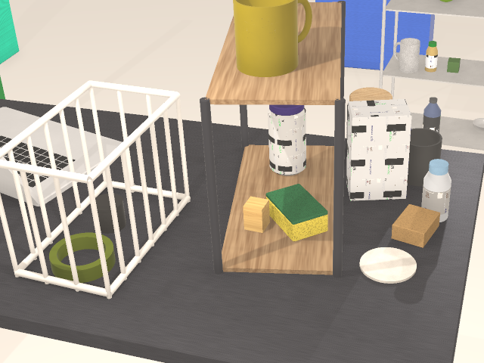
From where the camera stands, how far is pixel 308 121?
10.895 ft

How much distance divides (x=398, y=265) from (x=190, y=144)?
0.535m

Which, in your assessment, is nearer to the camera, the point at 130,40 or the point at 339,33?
the point at 339,33

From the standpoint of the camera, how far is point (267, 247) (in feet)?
4.141

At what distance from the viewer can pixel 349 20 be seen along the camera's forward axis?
364.5 cm

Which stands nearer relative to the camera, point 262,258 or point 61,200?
point 61,200

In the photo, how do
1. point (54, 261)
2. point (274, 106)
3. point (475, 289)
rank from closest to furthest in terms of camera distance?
point (54, 261)
point (274, 106)
point (475, 289)

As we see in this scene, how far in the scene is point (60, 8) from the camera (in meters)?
4.694

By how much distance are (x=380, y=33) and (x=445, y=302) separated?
2.647 m

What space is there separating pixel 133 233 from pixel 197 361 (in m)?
0.243

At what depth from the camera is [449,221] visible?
1.313 meters

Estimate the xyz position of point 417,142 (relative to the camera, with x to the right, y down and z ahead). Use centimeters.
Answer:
(31.3, -7.0, 143.6)

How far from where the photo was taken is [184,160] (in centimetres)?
135.7

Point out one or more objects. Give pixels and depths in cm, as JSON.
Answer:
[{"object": "box", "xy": [415, 225], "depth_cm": 125.9}]

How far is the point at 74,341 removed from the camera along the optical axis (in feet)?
3.756

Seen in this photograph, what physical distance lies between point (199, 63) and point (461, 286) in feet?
9.436

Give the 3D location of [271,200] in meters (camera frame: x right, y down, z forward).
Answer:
(0.049, 0.031, 1.308)

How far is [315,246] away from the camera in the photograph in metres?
1.259
